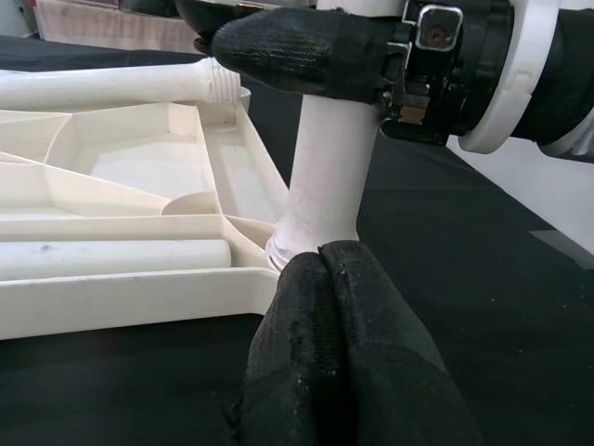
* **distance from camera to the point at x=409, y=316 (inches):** 2.6
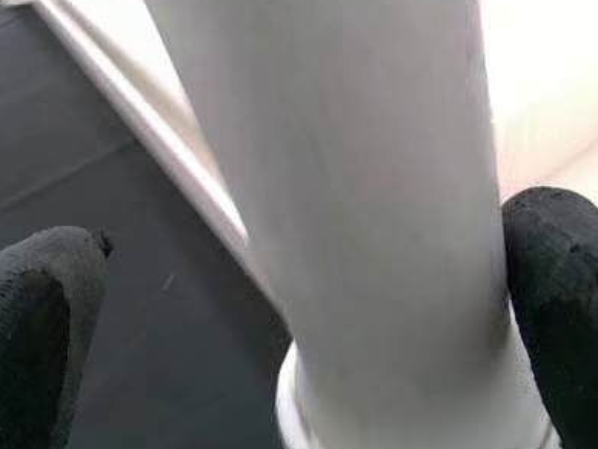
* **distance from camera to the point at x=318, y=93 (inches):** 2.5
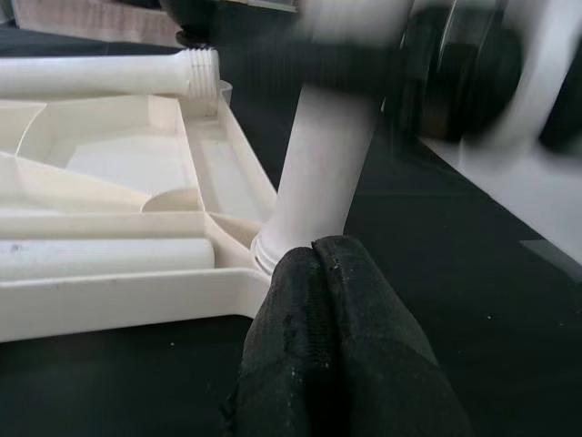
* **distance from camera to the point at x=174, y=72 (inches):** 13.4
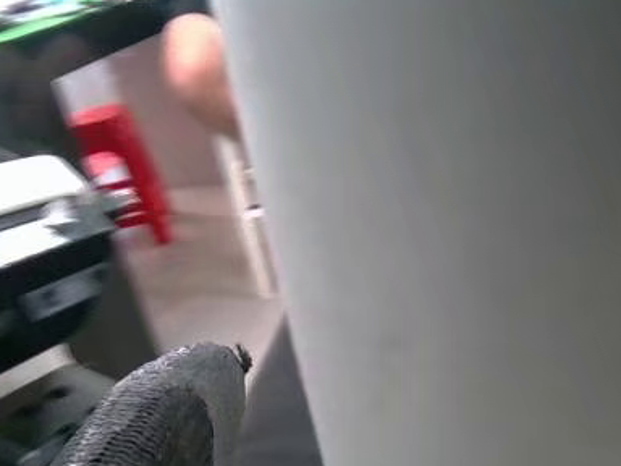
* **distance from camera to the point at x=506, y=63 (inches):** 1.4
